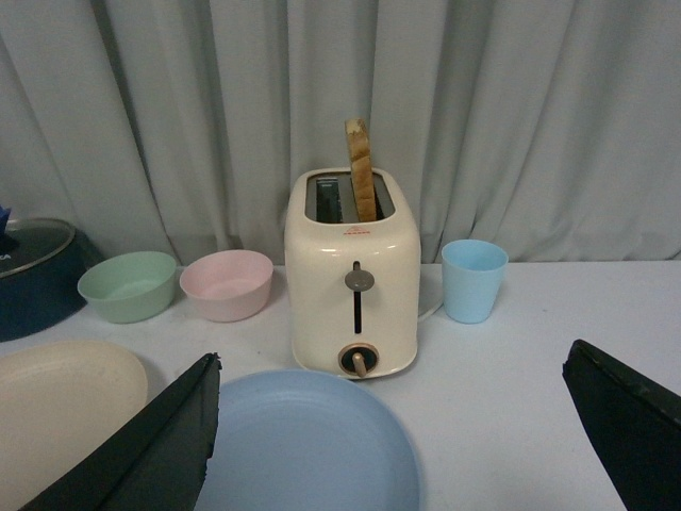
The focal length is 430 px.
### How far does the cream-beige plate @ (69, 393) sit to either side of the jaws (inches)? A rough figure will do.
11 left

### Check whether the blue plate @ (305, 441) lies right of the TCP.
no

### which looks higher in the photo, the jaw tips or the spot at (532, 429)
the jaw tips

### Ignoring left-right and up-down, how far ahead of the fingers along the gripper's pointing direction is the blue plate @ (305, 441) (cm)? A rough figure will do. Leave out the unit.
17

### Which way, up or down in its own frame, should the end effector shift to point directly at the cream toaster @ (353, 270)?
down

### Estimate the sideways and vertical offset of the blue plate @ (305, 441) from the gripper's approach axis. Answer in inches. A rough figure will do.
2 left; 10 down

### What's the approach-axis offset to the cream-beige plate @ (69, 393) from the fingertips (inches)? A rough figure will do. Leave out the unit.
9

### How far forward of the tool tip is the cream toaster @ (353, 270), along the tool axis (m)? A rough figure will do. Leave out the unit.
0.23

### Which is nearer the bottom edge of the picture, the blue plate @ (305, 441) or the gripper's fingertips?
the blue plate @ (305, 441)

